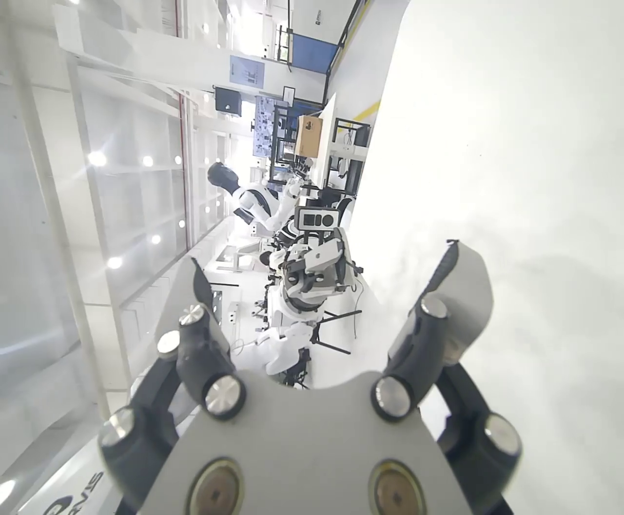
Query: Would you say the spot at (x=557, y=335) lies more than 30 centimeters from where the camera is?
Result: Nope.
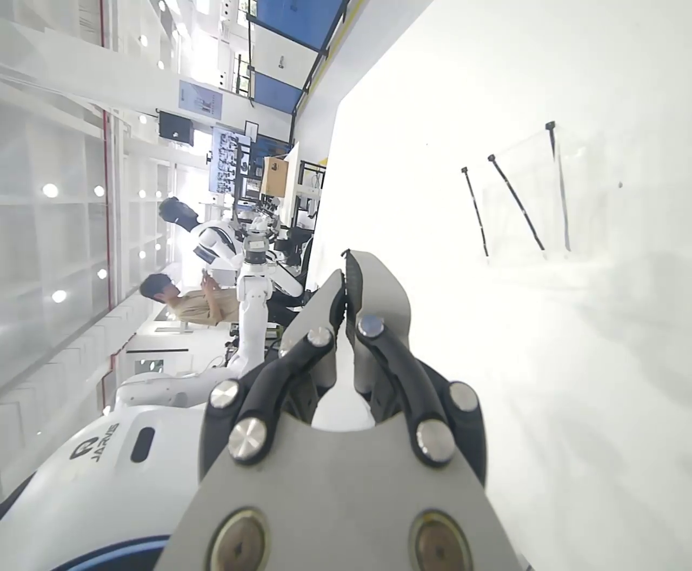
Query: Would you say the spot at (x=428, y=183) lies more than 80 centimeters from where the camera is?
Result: Nope.
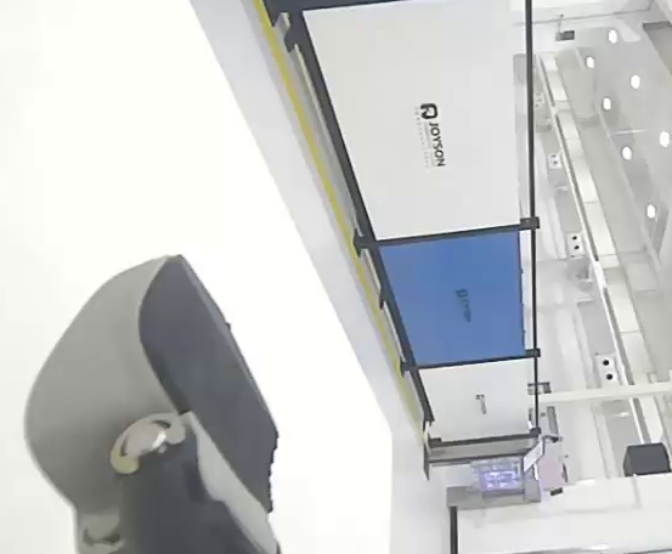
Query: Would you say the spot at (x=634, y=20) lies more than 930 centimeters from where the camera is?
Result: Nope.
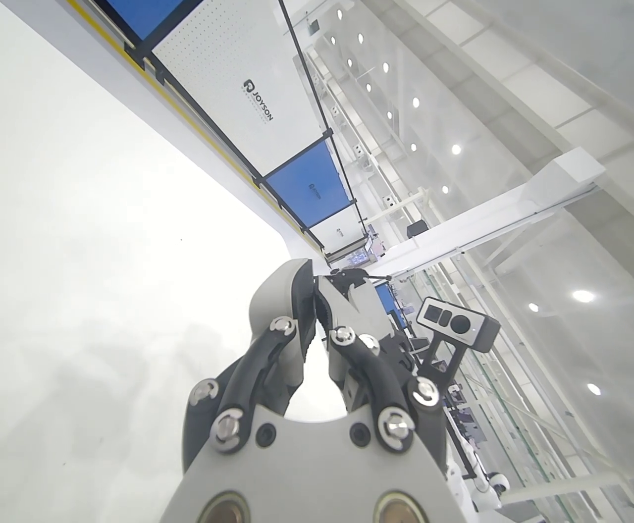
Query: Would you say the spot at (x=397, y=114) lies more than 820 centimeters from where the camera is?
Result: Nope.
